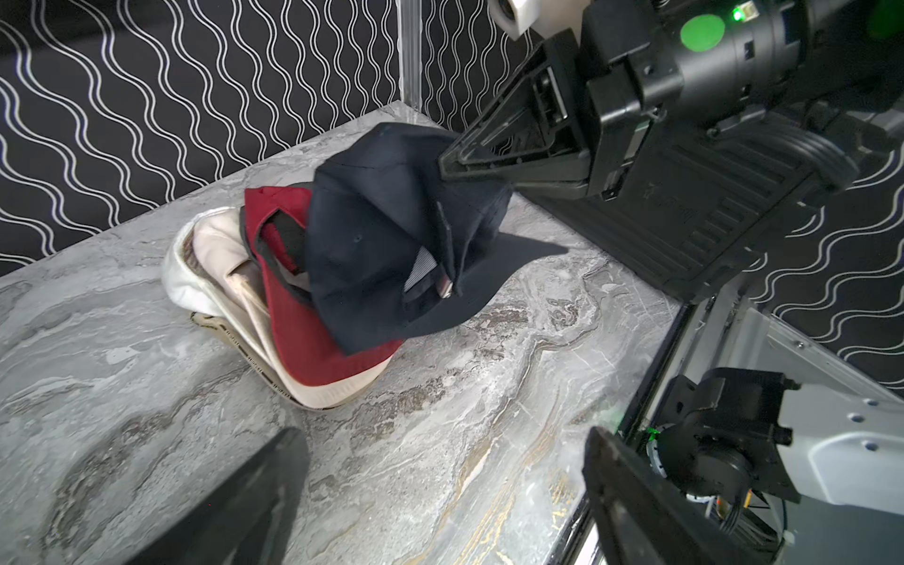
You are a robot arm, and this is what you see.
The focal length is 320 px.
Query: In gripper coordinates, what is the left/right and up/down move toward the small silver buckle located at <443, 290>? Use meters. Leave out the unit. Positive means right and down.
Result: (-0.001, 0.023)
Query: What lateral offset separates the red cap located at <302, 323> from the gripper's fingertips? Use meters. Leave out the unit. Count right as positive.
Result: -0.134
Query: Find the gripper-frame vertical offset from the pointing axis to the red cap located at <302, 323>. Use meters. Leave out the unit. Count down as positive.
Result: 0.090
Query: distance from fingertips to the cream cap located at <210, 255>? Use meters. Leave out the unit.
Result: 0.336
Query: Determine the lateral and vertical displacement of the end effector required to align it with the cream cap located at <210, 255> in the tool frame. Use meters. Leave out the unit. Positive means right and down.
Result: (-0.240, 0.048)
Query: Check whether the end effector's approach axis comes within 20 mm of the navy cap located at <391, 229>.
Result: no
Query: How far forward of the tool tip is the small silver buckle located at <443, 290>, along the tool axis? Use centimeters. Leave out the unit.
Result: 12.5
